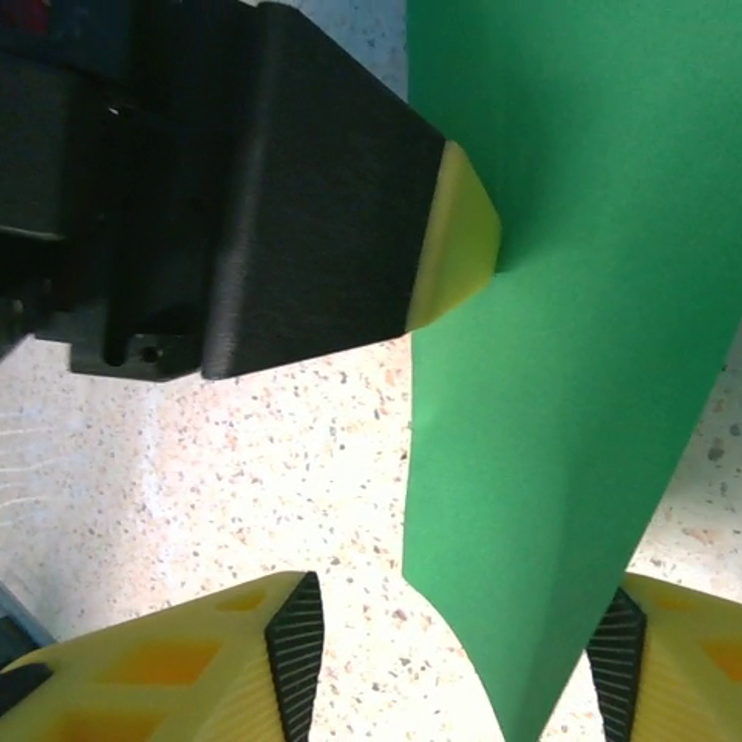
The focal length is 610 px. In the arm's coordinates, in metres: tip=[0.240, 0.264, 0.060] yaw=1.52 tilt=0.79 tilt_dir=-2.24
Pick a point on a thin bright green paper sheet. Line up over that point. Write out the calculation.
Thin bright green paper sheet: at (640, 138)
Spot straight below the gripper: (596, 530)
Offset right in the picture ≈ 0.010 m
Offset up in the picture ≈ 0.082 m
Picture right, in the arm's axes = (cos(yaw), sin(yaw)) = (cos(1.52), sin(1.52)) = (0.051, 0.999)
Picture up, in the arm's axes = (-sin(yaw), cos(yaw)) = (-0.999, 0.051)
Move = offset right × picture right + offset up × picture up = 0.010 × (0.051, 0.999) + 0.082 × (-0.999, 0.051) = (-0.081, 0.014) m
New position = tip + move = (0.240, 0.264) + (-0.081, 0.014) = (0.159, 0.278) m
Length of the move = √((-0.081)² + 0.014²) = 0.082 m
Lined up already (within 0.02 m)? 0.082 ≥ 0.02, so no
